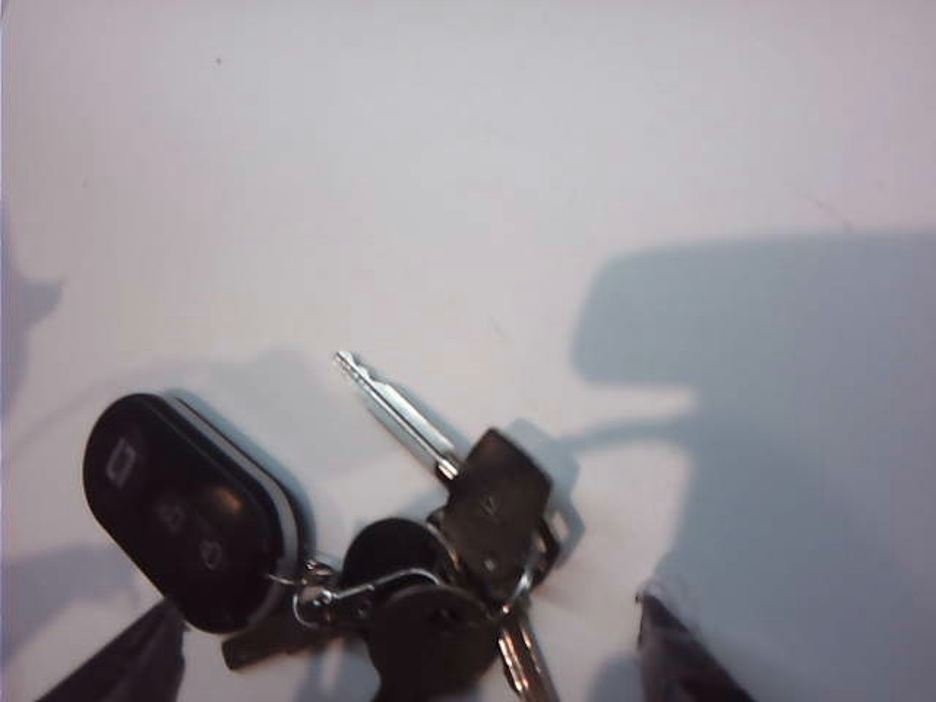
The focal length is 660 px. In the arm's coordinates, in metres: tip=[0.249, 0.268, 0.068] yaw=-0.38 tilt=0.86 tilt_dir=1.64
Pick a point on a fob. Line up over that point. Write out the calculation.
Fob: at (183, 512)
Spot straight below the gripper: (497, 584)
Offset right in the picture ~ -0.075 m
Offset up in the picture ~ 0.010 m
Picture right, in the arm's axes = (cos(yaw), sin(yaw)) = (cos(-0.38), sin(-0.38)) = (0.929, -0.371)
Picture up, in the arm's axes = (-sin(yaw), cos(yaw)) = (0.371, 0.929)
Move = offset right * picture right + offset up * picture up = -0.075 * (0.929, -0.371) + 0.010 * (0.371, 0.929) = (-0.066, 0.037) m
New position = tip + move = (0.249, 0.268) + (-0.066, 0.037) = (0.183, 0.305) m
Length of the move = sqrt((-0.066)**2 + 0.037**2) = 0.076 m
Lined up to begin with (within 0.02 m)? 0.076 >= 0.02, so no
